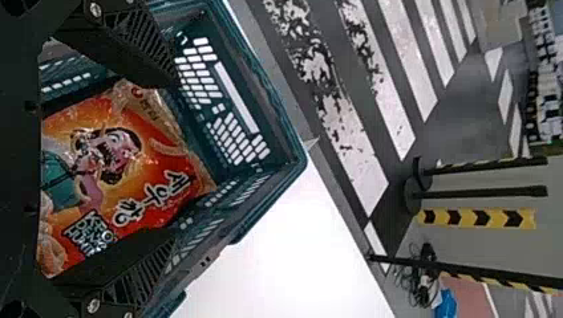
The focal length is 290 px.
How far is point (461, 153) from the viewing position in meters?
3.602

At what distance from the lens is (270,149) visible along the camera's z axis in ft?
1.095

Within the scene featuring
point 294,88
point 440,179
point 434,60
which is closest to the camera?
point 294,88

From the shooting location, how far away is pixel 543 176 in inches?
87.42

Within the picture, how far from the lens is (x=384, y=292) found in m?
2.046

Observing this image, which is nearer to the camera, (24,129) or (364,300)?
(24,129)

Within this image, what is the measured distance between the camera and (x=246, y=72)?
0.289m

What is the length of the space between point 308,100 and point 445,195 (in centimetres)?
136.8

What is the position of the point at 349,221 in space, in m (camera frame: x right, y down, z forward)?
(0.444, 0.420, 1.875)

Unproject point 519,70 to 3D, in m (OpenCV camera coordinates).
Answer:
(6.795, -2.487, 8.139)

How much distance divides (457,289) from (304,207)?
3.245m

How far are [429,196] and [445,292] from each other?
1002 mm

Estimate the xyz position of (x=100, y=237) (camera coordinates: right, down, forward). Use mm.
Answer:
(-182, 81, 286)

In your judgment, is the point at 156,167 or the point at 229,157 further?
the point at 229,157

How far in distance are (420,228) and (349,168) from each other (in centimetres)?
109.7

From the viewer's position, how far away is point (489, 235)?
215.2 centimetres

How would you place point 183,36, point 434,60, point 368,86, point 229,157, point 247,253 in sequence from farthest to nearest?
point 434,60
point 368,86
point 247,253
point 229,157
point 183,36

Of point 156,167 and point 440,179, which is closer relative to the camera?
point 156,167

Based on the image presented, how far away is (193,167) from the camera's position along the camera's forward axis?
13.99 inches

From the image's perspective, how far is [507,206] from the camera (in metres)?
2.145

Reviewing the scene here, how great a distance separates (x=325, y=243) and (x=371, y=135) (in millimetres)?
1761

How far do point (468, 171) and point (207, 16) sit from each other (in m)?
2.704

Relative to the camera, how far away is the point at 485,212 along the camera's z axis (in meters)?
2.133
